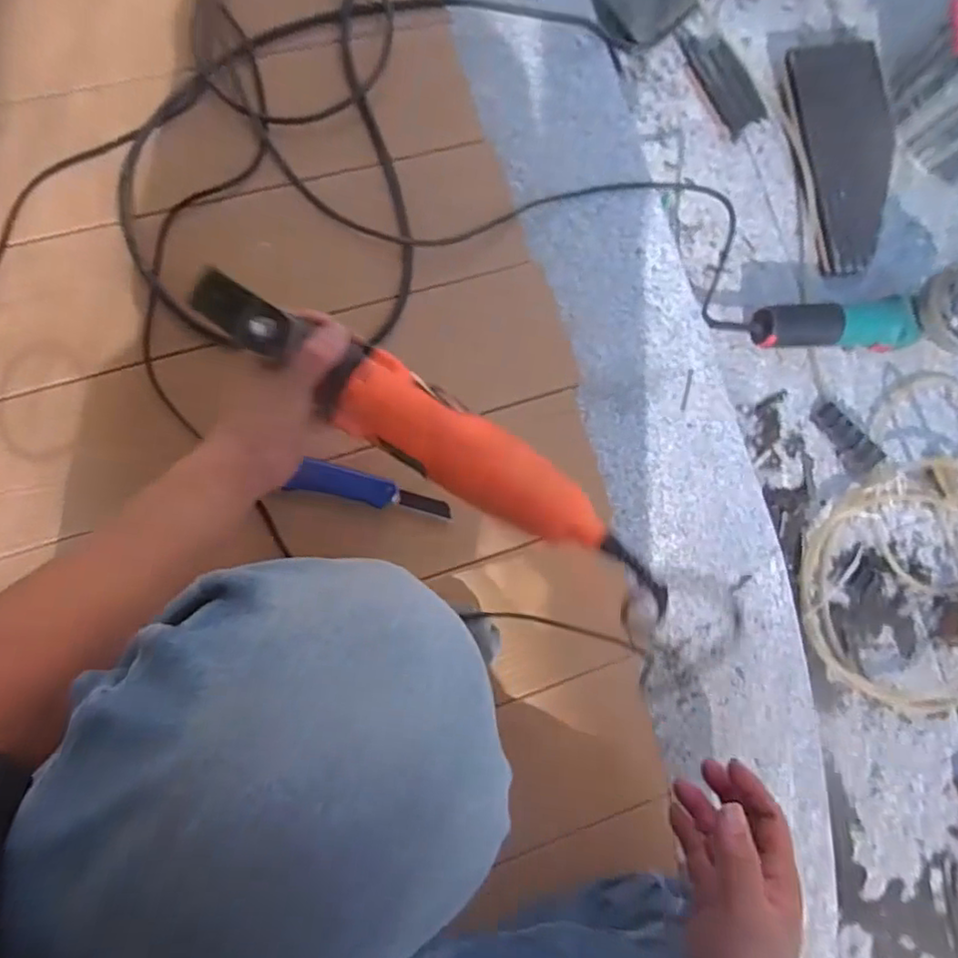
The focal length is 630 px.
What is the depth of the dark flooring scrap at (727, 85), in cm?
86.7
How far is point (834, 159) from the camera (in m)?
0.864
